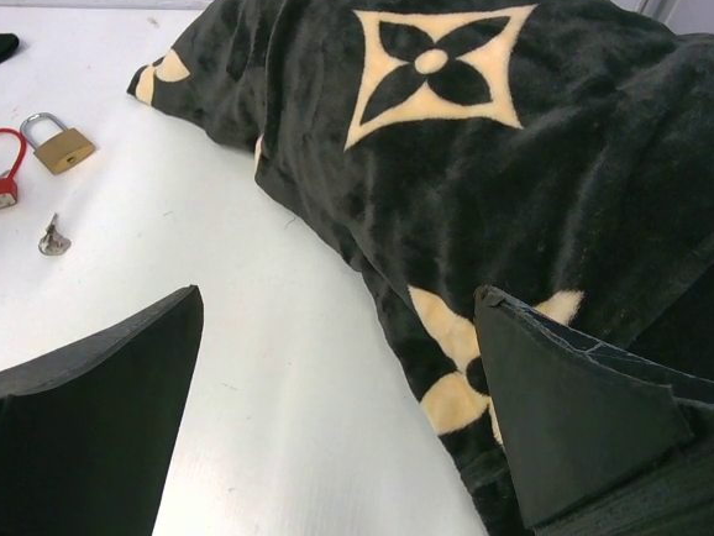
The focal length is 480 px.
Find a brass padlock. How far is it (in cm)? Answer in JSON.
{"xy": [62, 152], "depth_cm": 56.2}
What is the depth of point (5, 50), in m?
0.694
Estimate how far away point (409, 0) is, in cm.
35.5
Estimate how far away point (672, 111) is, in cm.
27.7
